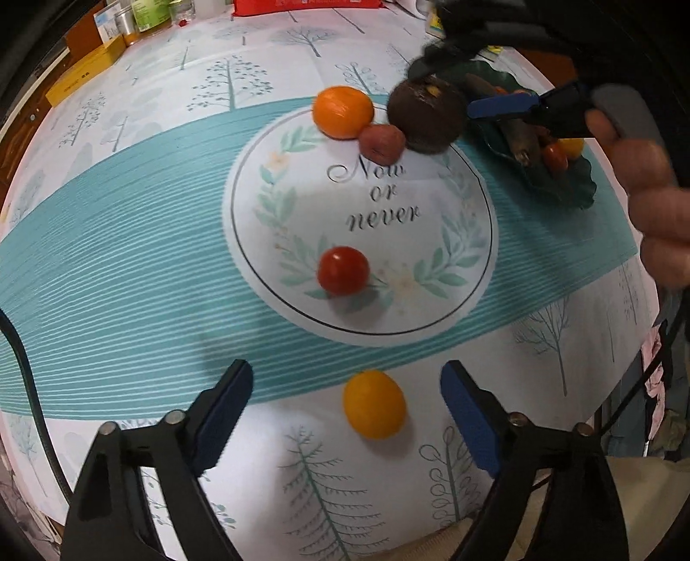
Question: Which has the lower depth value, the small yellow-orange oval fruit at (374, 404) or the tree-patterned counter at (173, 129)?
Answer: The small yellow-orange oval fruit.

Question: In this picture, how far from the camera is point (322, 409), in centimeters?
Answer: About 13.5 cm.

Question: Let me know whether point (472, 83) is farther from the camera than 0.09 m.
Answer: Yes.

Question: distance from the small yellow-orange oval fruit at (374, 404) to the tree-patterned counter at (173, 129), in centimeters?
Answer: About 25.8 cm.

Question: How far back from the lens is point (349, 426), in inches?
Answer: About 5.3 in.

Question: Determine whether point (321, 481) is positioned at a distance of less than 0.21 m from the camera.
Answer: Yes.

